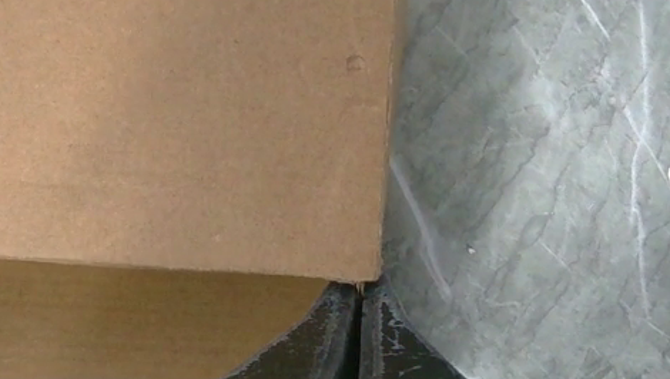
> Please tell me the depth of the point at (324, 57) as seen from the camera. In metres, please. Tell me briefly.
Approximately 0.12 m.
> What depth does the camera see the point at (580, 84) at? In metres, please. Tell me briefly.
Close to 0.18 m.
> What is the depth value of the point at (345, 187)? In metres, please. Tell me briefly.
Maybe 0.12 m.
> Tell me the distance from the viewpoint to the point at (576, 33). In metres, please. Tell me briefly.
The depth is 0.18 m.
